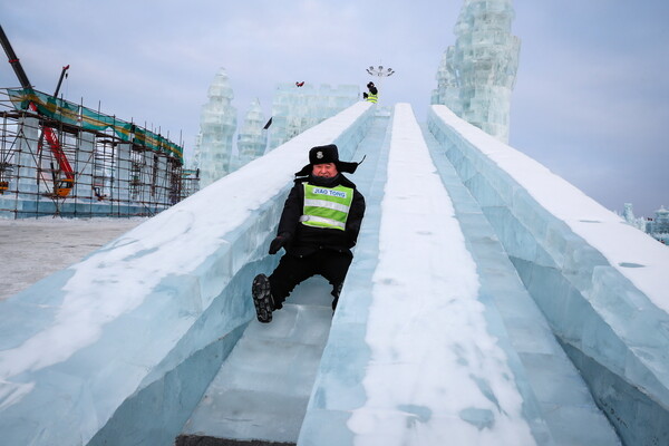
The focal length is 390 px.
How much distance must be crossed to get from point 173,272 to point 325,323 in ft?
3.06

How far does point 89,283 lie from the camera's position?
1.81 metres

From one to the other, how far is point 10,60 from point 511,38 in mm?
22468

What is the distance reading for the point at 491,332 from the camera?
5.44 ft

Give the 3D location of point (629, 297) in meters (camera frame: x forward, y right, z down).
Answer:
(1.59, 1.21, 0.30)

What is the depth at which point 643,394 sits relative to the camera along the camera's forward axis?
1.39 m

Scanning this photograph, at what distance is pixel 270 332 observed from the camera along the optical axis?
2.27 metres

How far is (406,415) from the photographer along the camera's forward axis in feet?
4.19

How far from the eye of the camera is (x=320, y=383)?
4.65 ft

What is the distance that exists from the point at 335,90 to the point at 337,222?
15738mm

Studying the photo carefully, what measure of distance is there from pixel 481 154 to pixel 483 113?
8.77 m

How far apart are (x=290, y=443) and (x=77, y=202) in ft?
56.1

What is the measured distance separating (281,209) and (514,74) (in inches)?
478

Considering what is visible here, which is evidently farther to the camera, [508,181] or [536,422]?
[508,181]

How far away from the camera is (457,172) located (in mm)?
5434

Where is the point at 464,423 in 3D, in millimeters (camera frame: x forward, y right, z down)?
(1250, 419, 646)

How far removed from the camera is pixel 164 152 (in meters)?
22.2

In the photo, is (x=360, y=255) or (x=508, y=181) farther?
(x=508, y=181)

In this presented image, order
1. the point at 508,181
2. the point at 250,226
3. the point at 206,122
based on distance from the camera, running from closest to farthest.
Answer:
1. the point at 250,226
2. the point at 508,181
3. the point at 206,122

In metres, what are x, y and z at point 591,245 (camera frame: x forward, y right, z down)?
(1.99, 1.32, 0.12)

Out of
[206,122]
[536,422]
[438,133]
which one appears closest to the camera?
[536,422]

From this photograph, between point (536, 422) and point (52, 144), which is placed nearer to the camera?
point (536, 422)

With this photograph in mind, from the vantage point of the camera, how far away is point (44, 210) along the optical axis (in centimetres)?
1366
